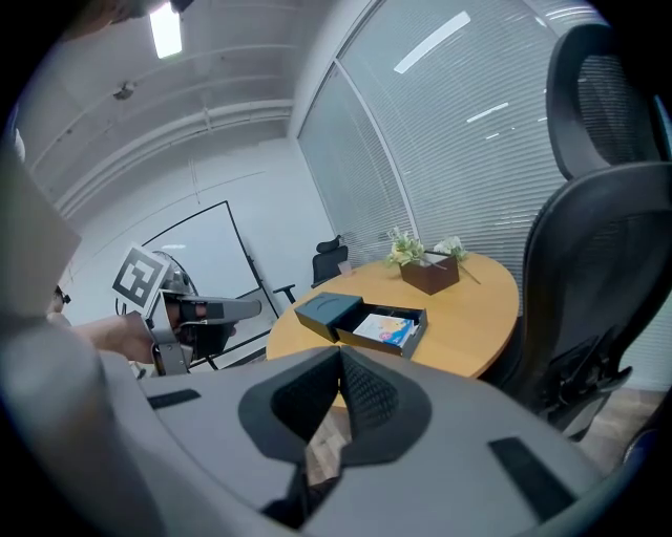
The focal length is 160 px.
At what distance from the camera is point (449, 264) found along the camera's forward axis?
1.459 feet

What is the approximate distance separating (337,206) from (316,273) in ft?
2.50

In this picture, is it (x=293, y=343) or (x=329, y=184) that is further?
(x=329, y=184)

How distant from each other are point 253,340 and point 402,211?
5.974 ft

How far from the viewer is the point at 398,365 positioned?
0.246 feet

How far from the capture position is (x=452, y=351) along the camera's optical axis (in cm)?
24.6

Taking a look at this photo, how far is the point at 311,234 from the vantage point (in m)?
1.87

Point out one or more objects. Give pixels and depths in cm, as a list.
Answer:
- bandages [384, 327]: 37.1 cm
- black box [416, 331]: 30.3 cm

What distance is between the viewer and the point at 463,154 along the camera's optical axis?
20.53 inches

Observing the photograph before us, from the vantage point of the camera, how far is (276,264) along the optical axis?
5.740 feet

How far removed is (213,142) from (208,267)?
1.70 metres

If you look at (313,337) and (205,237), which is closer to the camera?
(313,337)

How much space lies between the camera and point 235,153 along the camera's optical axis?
153.0cm

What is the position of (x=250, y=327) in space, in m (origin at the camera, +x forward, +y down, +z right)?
(1.624, 0.679, -1.020)

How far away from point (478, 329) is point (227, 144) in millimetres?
2738

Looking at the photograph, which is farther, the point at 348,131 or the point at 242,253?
the point at 242,253

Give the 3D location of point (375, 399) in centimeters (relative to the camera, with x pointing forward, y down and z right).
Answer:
(6.7, 6.7, 1.8)

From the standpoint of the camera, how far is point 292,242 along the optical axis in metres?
1.80
